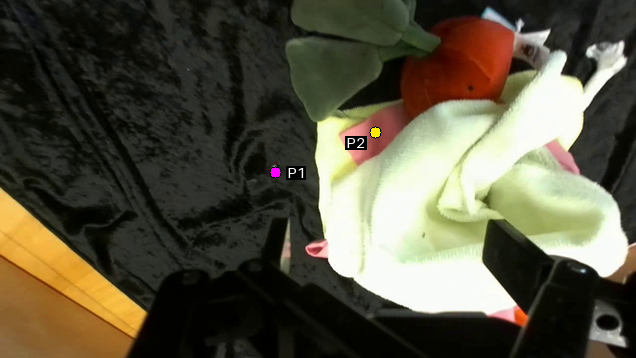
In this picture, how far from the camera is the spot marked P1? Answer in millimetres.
The camera is 375 millimetres from the spot marked P1.

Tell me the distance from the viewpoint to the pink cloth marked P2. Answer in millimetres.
The depth is 300 millimetres.

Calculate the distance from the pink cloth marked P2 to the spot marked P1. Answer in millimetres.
That's roughly 123 millimetres.

